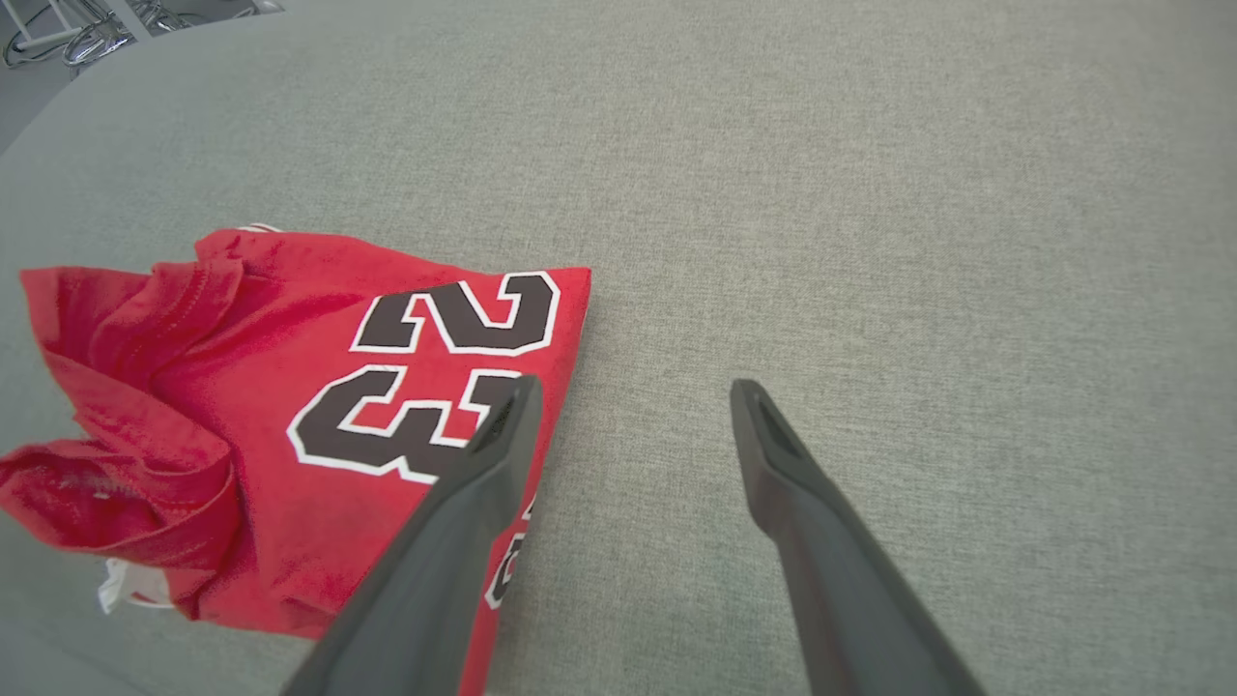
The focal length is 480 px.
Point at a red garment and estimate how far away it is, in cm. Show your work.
Position in the image: (281, 385)
Opposite edges: (260, 629), (312, 234)
Size in pixels = sqrt((312 - 260)^2 + (629 - 234)^2) = 398 px
Actual size: about 16.2 cm
Depth = focal length * actual size / size in pixels = 480 * 16.2 / 398 = 19.5 cm
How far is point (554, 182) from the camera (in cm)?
24.8
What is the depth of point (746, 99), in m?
0.25
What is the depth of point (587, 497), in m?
0.19
